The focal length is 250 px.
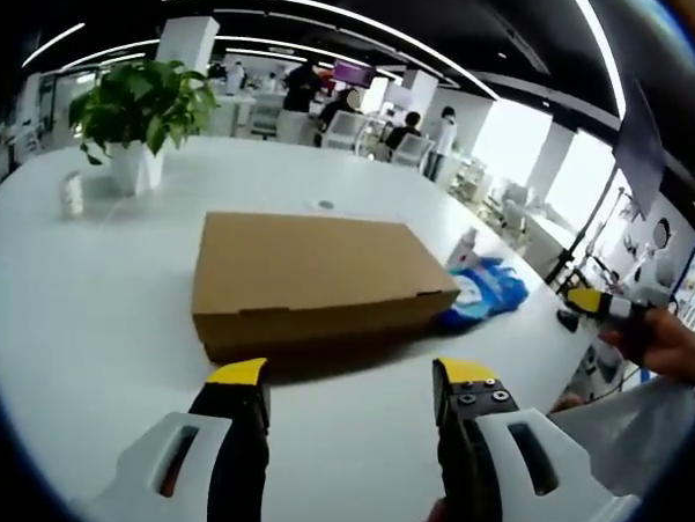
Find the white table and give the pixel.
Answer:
(68, 325)

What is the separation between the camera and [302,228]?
0.287 metres

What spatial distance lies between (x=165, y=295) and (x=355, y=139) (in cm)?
285.8

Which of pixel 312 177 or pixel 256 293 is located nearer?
pixel 256 293

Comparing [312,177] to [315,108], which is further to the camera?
[315,108]

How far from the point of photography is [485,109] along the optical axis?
4353 millimetres

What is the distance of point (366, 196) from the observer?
69.3 centimetres

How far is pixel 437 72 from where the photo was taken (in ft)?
14.515

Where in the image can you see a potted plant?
[138,110]

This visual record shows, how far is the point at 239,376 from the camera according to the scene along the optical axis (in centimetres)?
8.8

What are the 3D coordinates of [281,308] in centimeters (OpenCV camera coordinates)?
(-5.3, 3.8, 19.1)

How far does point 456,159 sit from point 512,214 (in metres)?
1.463

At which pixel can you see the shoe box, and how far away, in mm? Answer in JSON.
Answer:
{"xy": [312, 273], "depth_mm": 233}

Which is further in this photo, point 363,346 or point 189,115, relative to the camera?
point 189,115

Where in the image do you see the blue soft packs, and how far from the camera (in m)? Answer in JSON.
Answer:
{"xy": [490, 291], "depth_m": 0.409}

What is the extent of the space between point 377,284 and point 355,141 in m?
2.840

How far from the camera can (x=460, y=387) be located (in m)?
0.078

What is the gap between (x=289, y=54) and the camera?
442.3cm

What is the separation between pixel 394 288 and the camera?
0.818 feet

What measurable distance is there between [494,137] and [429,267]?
5.822 metres

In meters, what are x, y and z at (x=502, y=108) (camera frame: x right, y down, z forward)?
(3.560, -3.504, 3.981)
